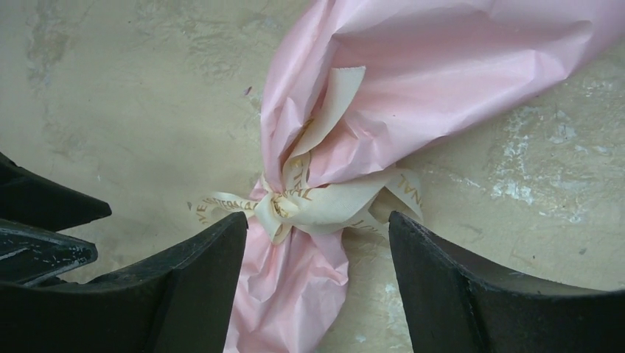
Operator: Could you estimate how far the pink paper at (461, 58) is from the fingertips of the gripper, in millimetres?
Robot: 128 mm.
Operator: Question for the scene: gripper goes 30 mm ahead in its facing direction — is the cream ribbon still beyond it?
Robot: Yes.
Operator: Sideways move to line up with the cream ribbon, please. Answer in millimetres.
Robot: Right: 7 mm.
